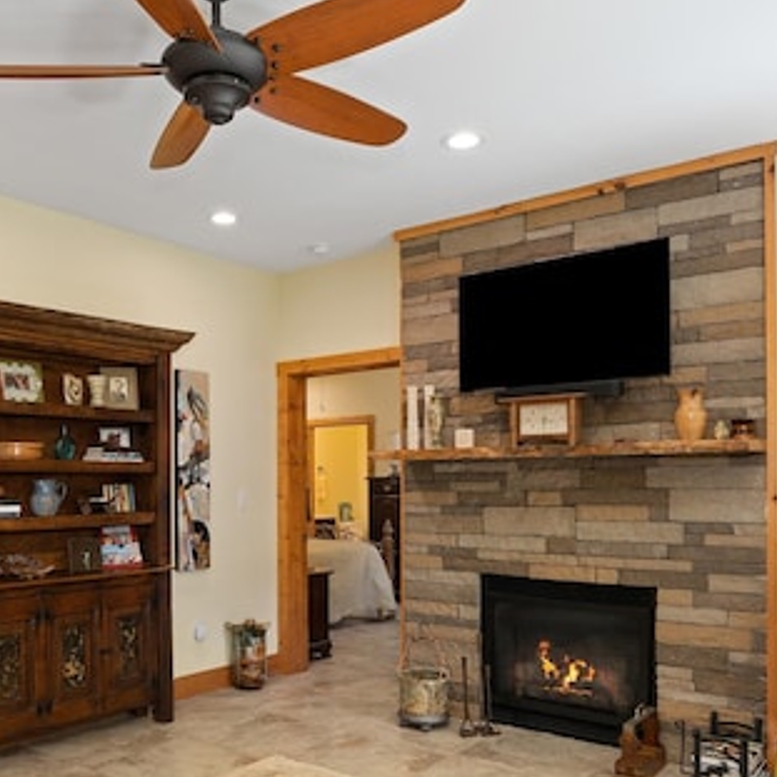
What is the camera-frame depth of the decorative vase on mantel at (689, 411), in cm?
373.0
